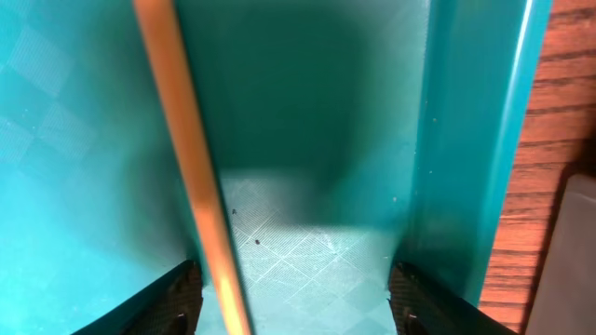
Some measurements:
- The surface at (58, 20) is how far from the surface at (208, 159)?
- roughly 0.049 meters
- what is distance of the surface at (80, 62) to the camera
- roughly 0.076 meters
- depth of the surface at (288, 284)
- roughly 0.100 meters
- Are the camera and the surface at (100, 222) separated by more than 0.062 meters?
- yes
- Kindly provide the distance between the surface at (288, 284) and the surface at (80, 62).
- roughly 0.087 meters
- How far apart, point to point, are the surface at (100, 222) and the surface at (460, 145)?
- roughly 0.107 meters
